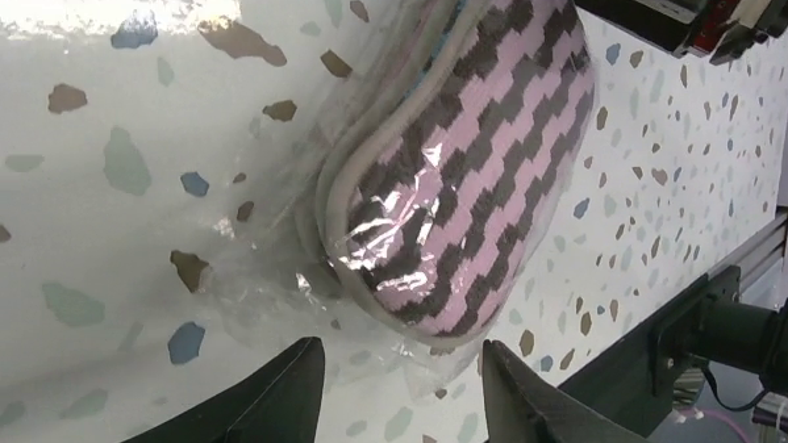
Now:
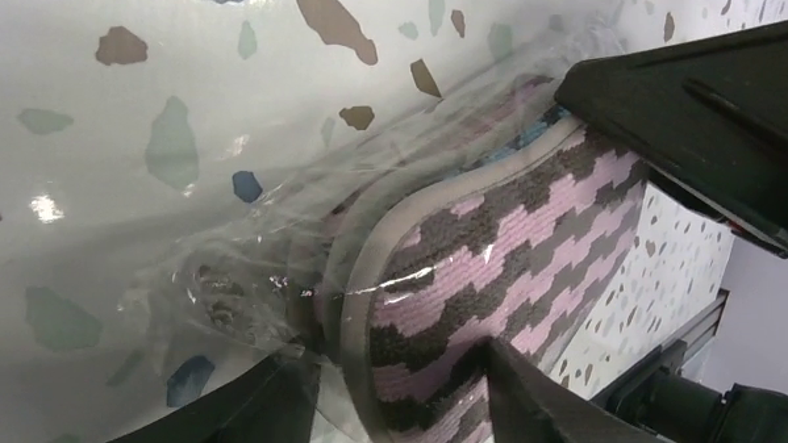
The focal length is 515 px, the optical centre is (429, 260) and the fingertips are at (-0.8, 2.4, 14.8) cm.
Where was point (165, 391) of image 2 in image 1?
[167, 351]
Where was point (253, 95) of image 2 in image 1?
[180, 112]
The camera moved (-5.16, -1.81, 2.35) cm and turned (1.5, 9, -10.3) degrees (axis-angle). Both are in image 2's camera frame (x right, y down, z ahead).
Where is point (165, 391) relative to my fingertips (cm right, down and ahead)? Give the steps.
Match in image 1: (167, 351)
Lens distortion: small
Corrected for the turn = (167, 351) rotated by (-1.5, -9, 10.3) degrees = (39, 314)
Disparity in x = 39 - 165 = -126 px
Pixels from centre = 39 - 429 = -390 px
Depth = (focal length × move right - pixels from centre × move ahead) / disparity = (515 × (-5.16) - (-390) × 2.35) / (-126) = (-2657.4 - (-916.5)) / (-126) = -1740.9 / (-126) = 13.8 cm
Right of the camera = (x - centre x) × depth / focal length = (165 - 429) × 13.8 / 515 = -7.1 cm
Down from the camera = (y - centre y) × depth / focal length = (391 - 260) × 13.8 / 515 = 3.5 cm
Offset = (right, down, depth) - fingertips = (-7.1, 3.5, 13.8) - (-0.8, 2.4, 14.8) = (-6.3, 1.1, -1.0) cm
Between the fingers? no
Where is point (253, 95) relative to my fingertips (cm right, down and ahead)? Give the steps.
Match in image 1: (180, 112)
Lens distortion: small
Corrected for the turn = (180, 112) rotated by (-1.5, -9, 10.3) degrees = (108, 61)
Disparity in x = 108 - 253 = -145 px
Pixels from centre = 108 - 429 = -321 px
Depth = (focal length × move right - pixels from centre × move ahead) / disparity = (515 × (-5.16) - (-321) × 2.35) / (-145) = (-2657.4 - (-754.35)) / (-145) = -1903.05 / (-145) = 13.1 cm
Right of the camera = (x - centre x) × depth / focal length = (253 - 429) × 13.1 / 515 = -4.5 cm
Down from the camera = (y - centre y) × depth / focal length = (95 - 260) × 13.1 / 515 = -4.2 cm
Offset = (right, down, depth) - fingertips = (-4.5, -4.2, 13.1) - (-0.8, 2.4, 14.8) = (-3.7, -6.6, -1.7) cm
Between the fingers? no
